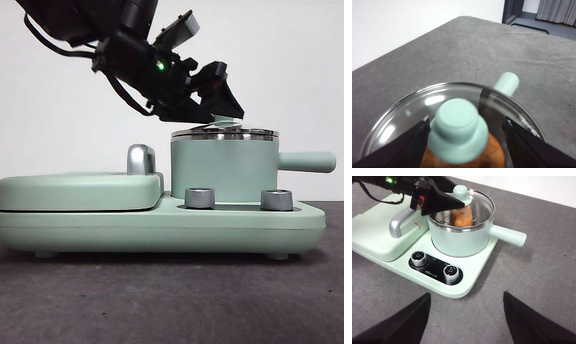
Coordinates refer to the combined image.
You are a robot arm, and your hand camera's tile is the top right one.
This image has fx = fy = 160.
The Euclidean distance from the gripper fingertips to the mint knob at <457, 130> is 19 millimetres.
